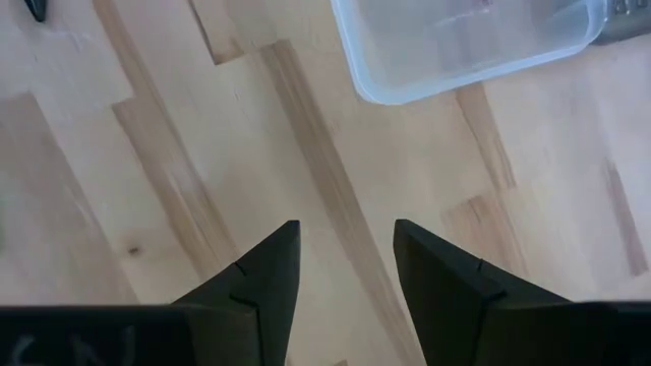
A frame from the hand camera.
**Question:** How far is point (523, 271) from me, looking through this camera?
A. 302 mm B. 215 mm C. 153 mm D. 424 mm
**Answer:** B

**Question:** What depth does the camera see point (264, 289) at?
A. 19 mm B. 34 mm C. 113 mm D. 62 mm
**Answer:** D

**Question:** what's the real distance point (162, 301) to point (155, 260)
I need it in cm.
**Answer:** 2.3 cm

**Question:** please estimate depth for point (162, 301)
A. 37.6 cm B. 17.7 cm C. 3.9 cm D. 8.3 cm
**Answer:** B

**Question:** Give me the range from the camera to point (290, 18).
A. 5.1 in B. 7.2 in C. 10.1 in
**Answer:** B

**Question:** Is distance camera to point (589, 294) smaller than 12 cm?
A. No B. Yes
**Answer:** A

